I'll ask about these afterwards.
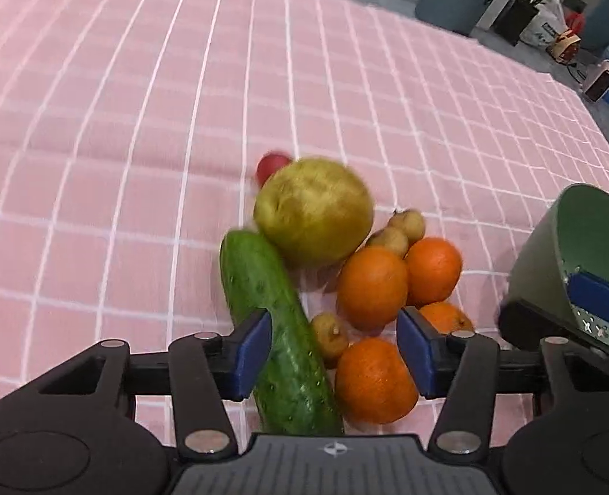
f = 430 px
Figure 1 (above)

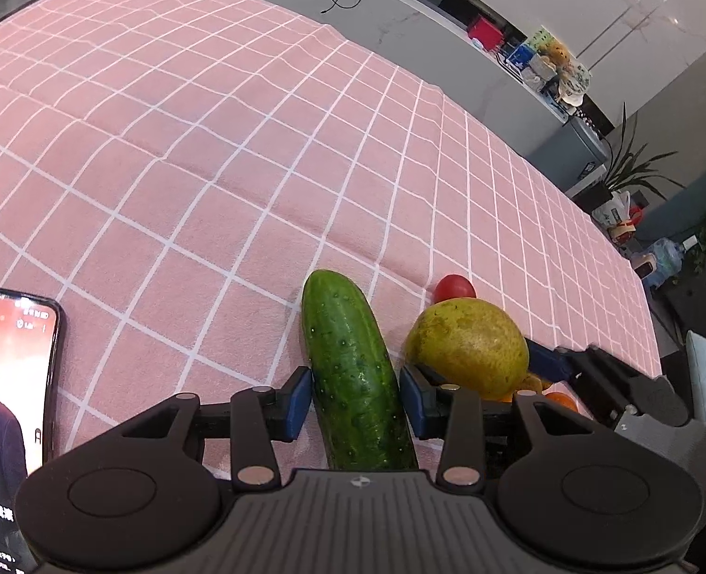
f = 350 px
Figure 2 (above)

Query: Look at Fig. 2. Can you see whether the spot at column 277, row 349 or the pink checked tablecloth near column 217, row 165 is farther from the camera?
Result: The pink checked tablecloth near column 217, row 165.
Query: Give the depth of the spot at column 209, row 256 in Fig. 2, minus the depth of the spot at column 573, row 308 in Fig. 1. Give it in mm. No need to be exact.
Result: -29 millimeters.
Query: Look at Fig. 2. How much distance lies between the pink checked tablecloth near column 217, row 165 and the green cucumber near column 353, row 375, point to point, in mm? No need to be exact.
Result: 156 millimeters.
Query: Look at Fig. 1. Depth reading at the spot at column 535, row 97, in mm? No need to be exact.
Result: 522 millimeters.
